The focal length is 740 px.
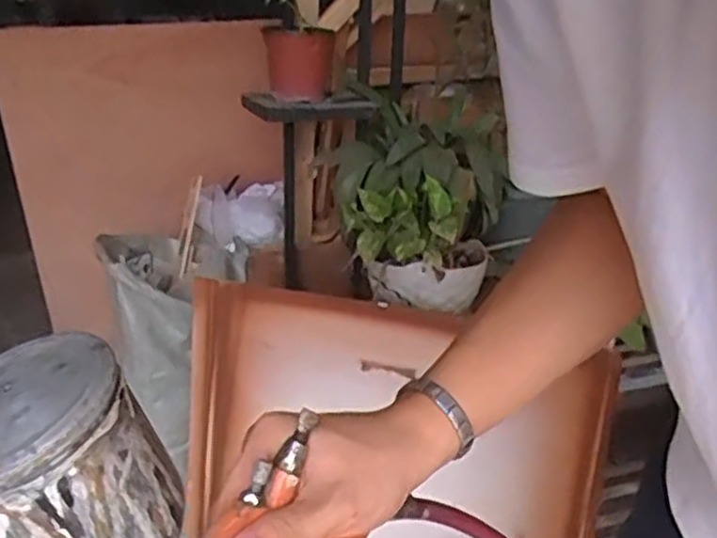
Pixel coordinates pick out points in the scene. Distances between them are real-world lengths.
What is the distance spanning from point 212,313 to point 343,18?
0.718 meters

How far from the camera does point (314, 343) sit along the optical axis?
1.153 meters

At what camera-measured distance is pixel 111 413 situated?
0.286m

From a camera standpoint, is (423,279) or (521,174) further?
(423,279)

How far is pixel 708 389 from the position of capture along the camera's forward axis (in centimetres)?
30.2

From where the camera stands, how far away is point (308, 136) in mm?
1539

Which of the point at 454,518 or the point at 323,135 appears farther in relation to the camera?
the point at 323,135

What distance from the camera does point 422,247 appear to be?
112.2 cm

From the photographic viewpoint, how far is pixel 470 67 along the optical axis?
59.60 inches

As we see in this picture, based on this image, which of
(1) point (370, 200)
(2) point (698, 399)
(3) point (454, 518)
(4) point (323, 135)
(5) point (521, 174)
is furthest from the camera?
(4) point (323, 135)

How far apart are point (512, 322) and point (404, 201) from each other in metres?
0.781

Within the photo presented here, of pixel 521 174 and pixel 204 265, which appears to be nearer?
pixel 521 174

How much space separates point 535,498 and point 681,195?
36.14 inches

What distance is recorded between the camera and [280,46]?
4.341 ft

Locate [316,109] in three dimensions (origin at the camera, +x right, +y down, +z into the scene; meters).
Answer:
(-0.075, -0.287, 1.333)

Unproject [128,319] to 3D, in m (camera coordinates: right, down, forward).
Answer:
(-0.423, 0.093, 1.364)

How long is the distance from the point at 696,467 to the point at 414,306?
68.1 centimetres

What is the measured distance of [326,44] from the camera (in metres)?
1.399

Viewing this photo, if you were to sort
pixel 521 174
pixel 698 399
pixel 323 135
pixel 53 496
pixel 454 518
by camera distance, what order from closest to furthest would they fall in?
1. pixel 53 496
2. pixel 698 399
3. pixel 521 174
4. pixel 454 518
5. pixel 323 135

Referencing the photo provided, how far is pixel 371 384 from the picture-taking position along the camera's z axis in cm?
114.5

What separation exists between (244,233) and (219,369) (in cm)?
56.3

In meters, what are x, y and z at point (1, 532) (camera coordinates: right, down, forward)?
(-0.135, 0.099, 0.280)

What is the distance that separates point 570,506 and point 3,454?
0.986 meters
